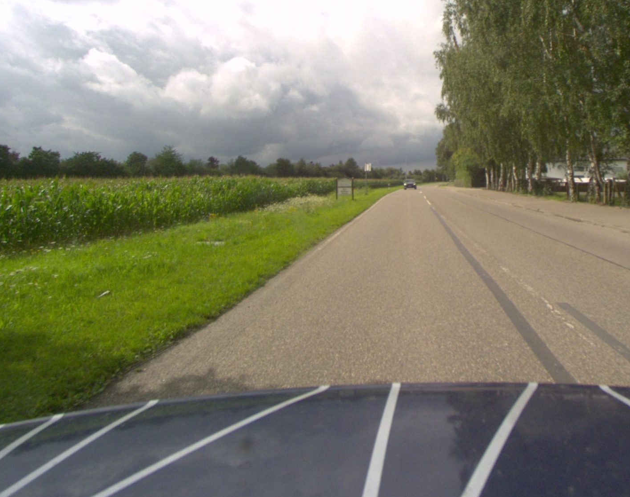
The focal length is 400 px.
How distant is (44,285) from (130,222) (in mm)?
8283

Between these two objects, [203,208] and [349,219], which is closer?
[349,219]

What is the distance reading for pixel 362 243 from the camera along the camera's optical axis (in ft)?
34.2

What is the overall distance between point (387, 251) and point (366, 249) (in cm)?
61

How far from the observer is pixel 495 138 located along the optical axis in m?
23.7

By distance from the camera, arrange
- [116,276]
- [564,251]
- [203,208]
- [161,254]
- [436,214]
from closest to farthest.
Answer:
[116,276] < [564,251] < [161,254] < [436,214] < [203,208]

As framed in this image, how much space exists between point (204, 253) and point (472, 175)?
4349 centimetres

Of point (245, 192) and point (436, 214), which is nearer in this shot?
point (436, 214)

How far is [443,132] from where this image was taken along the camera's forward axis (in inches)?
1448

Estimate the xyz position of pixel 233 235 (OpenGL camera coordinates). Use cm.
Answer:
(-213, 44, -1220)

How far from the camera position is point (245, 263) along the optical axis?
8330 millimetres

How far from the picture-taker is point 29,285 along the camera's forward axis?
21.4 feet

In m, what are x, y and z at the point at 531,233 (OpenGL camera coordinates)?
(6.02, 0.35, -10.34)

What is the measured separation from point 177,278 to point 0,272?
3746mm

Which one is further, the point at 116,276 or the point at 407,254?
the point at 407,254

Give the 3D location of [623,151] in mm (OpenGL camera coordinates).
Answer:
(9923, 2988, -11029)

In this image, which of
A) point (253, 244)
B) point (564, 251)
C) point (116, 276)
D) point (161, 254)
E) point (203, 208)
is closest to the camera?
point (116, 276)

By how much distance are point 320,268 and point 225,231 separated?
531 cm

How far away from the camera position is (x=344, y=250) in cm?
959

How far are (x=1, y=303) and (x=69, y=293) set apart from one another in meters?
0.66

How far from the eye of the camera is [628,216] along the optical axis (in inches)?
462

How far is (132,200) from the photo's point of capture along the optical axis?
1555cm

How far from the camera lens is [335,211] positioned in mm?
19971
